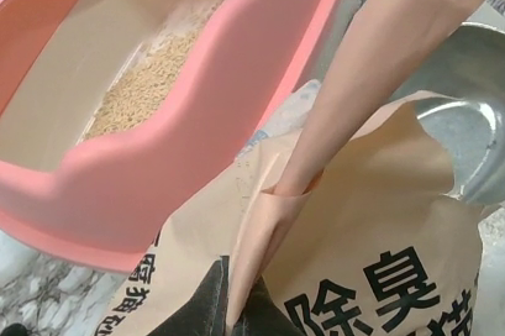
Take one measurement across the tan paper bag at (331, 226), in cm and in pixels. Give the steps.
Physical span ≈ 10.7 cm
Edge pixels: (168, 220), (478, 233)
Span in pixels = √((478 − 168)² + (233 − 220)²) = 310 px
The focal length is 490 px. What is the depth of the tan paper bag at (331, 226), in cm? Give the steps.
Distance from the camera = focal length × physical span ÷ span in pixels = 490 × 10.7 ÷ 310 = 16.9 cm
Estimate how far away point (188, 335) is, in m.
0.090
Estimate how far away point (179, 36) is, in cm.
51.8
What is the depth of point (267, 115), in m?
0.318
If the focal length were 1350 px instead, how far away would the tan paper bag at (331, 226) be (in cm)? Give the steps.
Distance from the camera = focal length × physical span ÷ span in pixels = 1350 × 10.7 ÷ 310 = 46.6 cm
